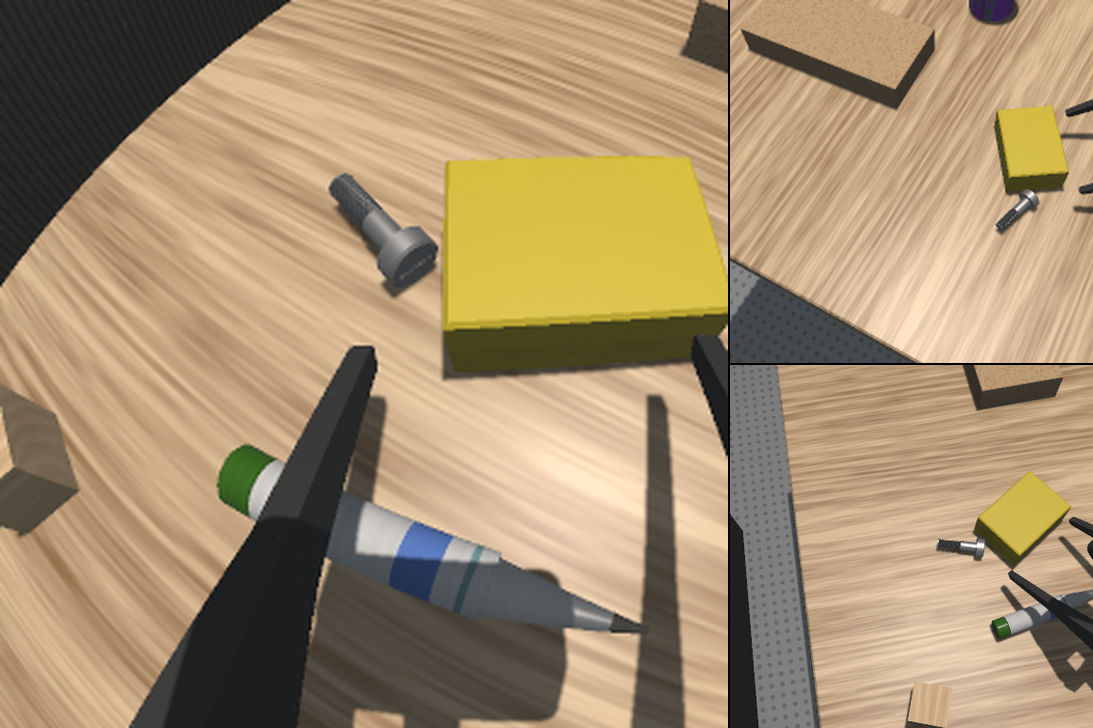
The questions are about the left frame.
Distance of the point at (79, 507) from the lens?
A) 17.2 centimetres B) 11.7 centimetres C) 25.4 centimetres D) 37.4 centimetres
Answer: A)
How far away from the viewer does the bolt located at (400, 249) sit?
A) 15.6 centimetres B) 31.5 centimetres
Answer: A)
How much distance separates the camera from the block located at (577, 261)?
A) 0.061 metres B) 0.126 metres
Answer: B)
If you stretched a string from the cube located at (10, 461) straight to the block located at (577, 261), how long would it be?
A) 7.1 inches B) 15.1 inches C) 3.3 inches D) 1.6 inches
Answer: A)
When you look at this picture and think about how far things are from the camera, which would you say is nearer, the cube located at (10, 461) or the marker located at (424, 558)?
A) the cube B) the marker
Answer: B)
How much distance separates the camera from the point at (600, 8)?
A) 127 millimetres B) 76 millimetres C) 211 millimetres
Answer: C)
